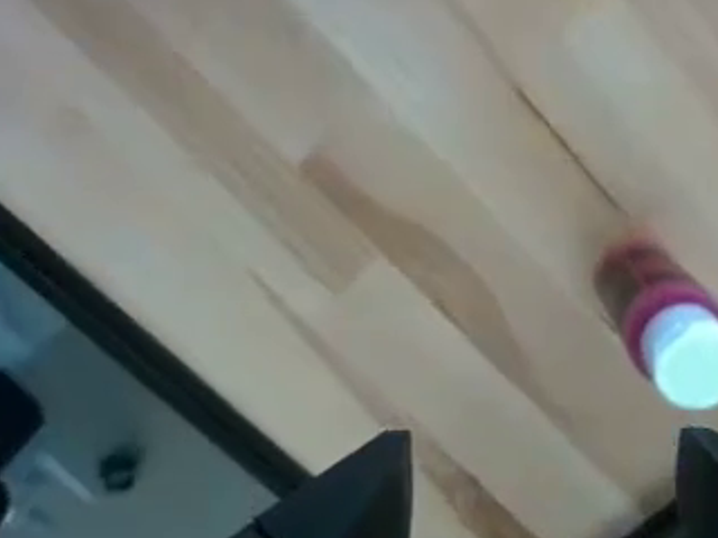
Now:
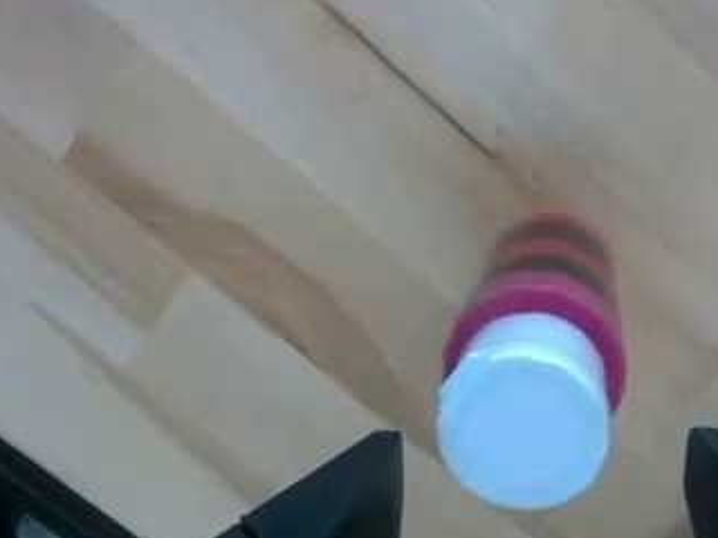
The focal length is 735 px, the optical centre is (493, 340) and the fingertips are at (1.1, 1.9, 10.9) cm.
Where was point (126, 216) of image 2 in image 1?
[338, 211]
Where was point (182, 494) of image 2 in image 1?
[327, 415]
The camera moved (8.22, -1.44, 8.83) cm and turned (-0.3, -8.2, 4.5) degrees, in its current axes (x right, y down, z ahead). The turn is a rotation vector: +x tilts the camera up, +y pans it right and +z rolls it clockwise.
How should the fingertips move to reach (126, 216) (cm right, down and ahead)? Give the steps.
Match in image 1: (338, 211)
Lens distortion: small
Corrected for the turn = (338, 211) rotated by (0.3, 8.2, -4.5) degrees = (436, 218)
Disparity in x = 436 - 126 = 310 px
Pixels from centre = 436 - 493 = -57 px
Depth = (focal length * move right - pixels from centre * move ahead) / disparity = (735 * 8.22 - (-57) * 8.83) / 310 = (6041.7 - (-503.31)) / 310 = 6545.01 / 310 = 21.1 cm
Right of the camera = (x - centre x) * depth / focal length = (126 - 493) * 21.1 / 735 = -10.5 cm
Down from the camera = (y - centre y) * depth / focal length = (216 - 340) * 21.1 / 735 = -3.6 cm
From the fingertips = (right, down, depth) - fingertips = (-10.5, -3.6, 21.1) - (1.1, 1.9, 10.9) = (-11.6, -5.5, 10.2) cm
If I closed now, would that point be between the fingertips? no
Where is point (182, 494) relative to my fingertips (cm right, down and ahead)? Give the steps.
Match in image 1: (327, 415)
Lens distortion: small
Corrected for the turn = (327, 415) rotated by (0.3, 8.2, -4.5) degrees = (441, 418)
Disparity in x = 441 - 182 = 259 px
Pixels from centre = 441 - 493 = -52 px
Depth = (focal length * move right - pixels from centre * move ahead) / disparity = (735 * 8.22 - (-52) * 8.83) / 259 = (6041.7 - (-459.16)) / 259 = 6500.86 / 259 = 25.1 cm
Right of the camera = (x - centre x) * depth / focal length = (182 - 493) * 25.1 / 735 = -10.6 cm
Down from the camera = (y - centre y) * depth / focal length = (494 - 340) * 25.1 / 735 = 5.3 cm
From the fingertips = (right, down, depth) - fingertips = (-10.6, 5.3, 25.1) - (1.1, 1.9, 10.9) = (-11.7, 3.4, 14.2) cm
If I closed now, would that point be between the fingertips? no
